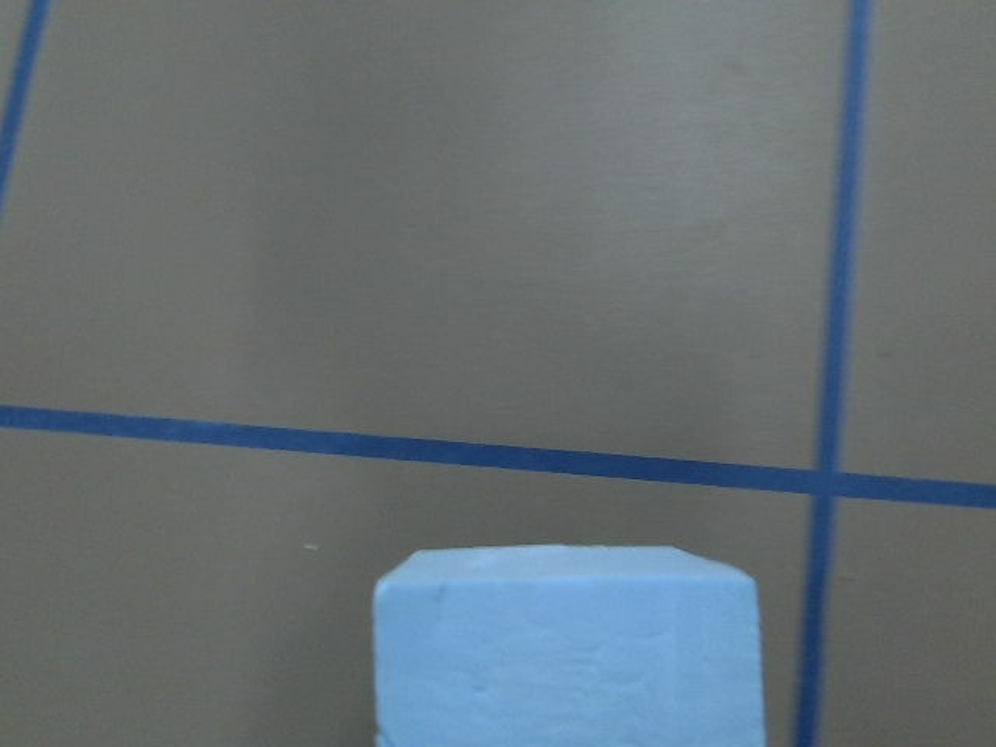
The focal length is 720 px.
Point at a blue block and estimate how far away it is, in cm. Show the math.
Pixel: (509, 646)
Endpoints: (375, 646), (758, 646)
Size in the image = 758 - 375 = 383 px
Physical size ≈ 5.7 cm
Distance from the camera = focal length · physical size / size in the image = 720 · 5.7 / 383 = 10.7 cm
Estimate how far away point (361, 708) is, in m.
0.289
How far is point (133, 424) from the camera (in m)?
0.312
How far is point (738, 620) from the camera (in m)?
0.107
